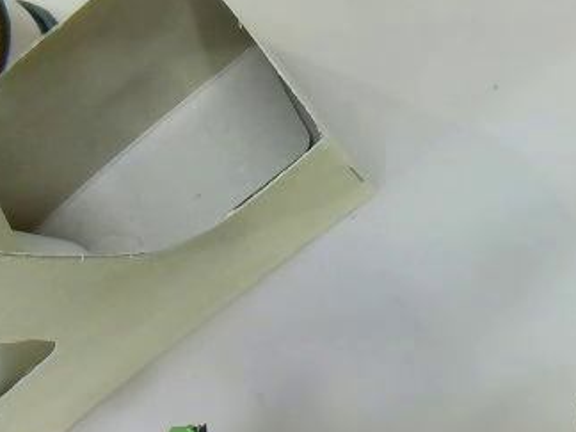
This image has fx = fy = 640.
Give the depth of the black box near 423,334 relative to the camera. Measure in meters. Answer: not in view
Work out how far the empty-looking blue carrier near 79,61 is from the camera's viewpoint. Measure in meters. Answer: not in this picture
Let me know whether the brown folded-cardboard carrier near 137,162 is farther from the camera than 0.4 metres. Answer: no
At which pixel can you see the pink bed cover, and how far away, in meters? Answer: no pink bed cover in this image
